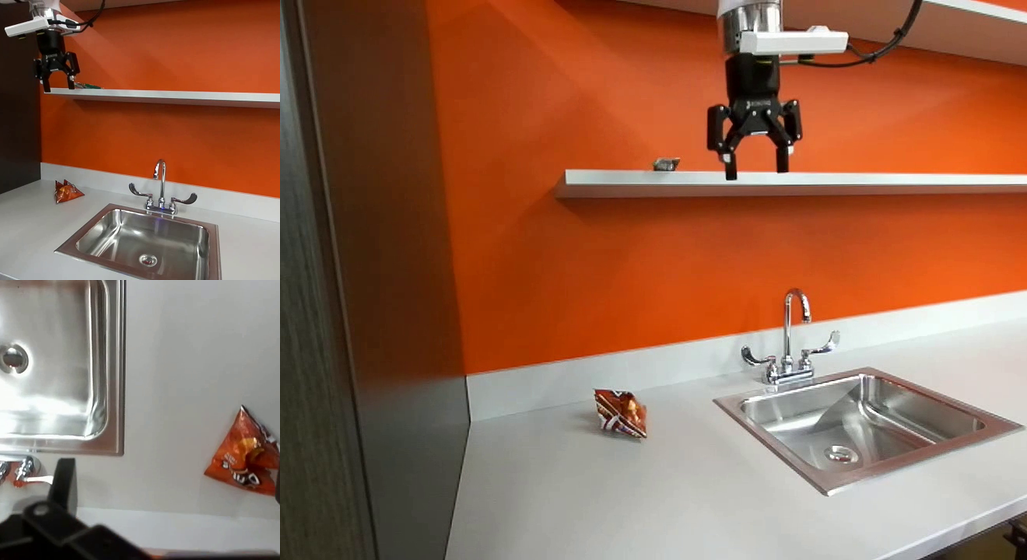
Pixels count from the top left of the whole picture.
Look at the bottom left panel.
Input: need distance the spot at pixel [197, 379] to the orange snack bag at [243, 456]
Output: 5.8 inches.
Input: camera to the orange snack bag at [243, 456] distance pls
Output: 25.1 inches.
Input: depth from camera for the steel sink at [116, 376]
Output: 25.4 inches.
Input: I wonder if the spot at pixel [162, 282] is further away from the camera than the spot at pixel [182, 512]. Reply YES or NO.
Output: NO.
Input: From this vantage point, how far off is the spot at pixel [129, 461]?
Output: 28.3 inches.
Input: For this image, determine the depth of the spot at pixel [231, 499].
Output: 29.3 inches.
Input: Need depth of the spot at pixel [110, 447] from the camera.
Output: 27.6 inches.
Input: depth from camera for the spot at pixel [197, 379]
Output: 25.5 inches.
